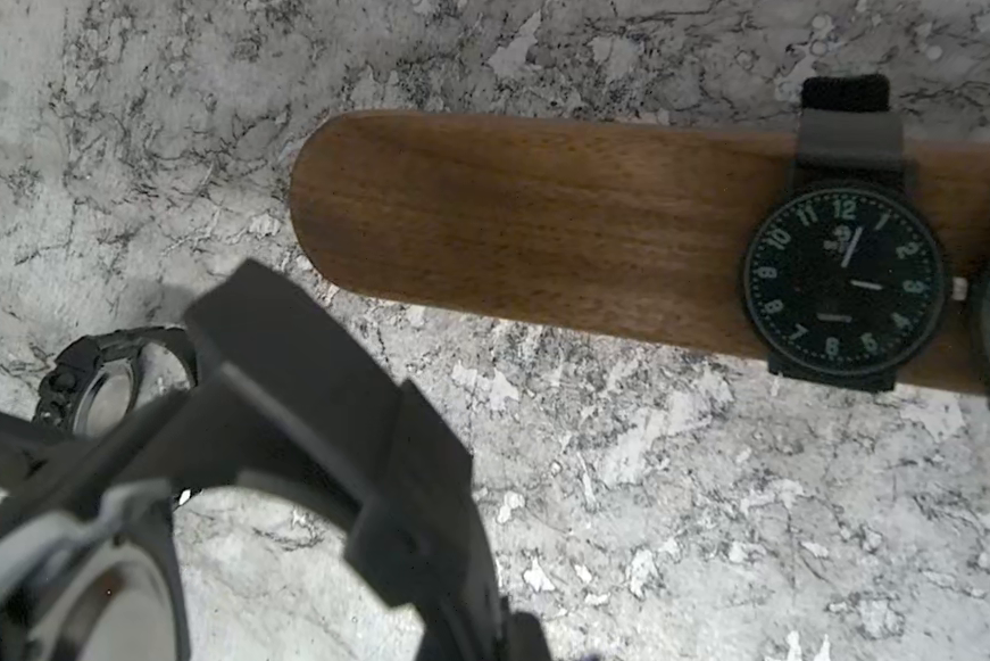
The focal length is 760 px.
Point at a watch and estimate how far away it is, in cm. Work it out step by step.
Position in the image: (841, 275)
Endpoints: (811, 380), (901, 120)
Apparent size = sqrt((901 - 811)**2 + (380 - 120)**2) = 275 px
True size ~ 5.6 cm
Depth = focal length * true size / apparent size = 760 * 5.6 / 275 = 15.5 cm
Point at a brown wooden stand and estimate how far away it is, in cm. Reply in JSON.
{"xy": [530, 233], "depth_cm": 19.3}
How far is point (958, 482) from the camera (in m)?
0.23
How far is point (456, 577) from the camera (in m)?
0.08
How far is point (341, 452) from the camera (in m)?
0.08
